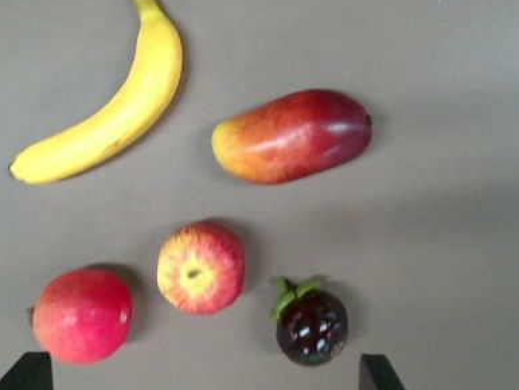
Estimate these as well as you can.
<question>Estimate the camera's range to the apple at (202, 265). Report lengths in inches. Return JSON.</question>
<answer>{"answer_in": 15.5}</answer>
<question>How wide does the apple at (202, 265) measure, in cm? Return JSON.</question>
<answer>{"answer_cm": 6.5}</answer>
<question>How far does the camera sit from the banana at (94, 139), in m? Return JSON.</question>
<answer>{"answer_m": 0.417}</answer>
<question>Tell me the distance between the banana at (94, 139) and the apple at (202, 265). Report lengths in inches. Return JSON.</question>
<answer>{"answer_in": 5.2}</answer>
